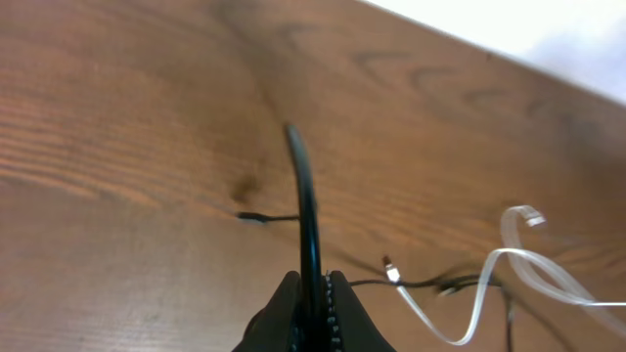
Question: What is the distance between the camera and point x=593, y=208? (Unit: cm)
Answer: Point x=593, y=208 sits about 55.7 centimeters away.

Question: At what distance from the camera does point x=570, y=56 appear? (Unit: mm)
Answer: Around 544 millimeters.

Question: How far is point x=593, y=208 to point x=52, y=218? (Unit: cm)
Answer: The distance is about 78.7 centimeters.

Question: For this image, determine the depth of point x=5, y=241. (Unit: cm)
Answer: It's about 28.6 centimeters away.

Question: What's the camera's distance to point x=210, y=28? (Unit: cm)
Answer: Depth: 38.8 centimeters.

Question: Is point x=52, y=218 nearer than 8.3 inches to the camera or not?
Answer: no

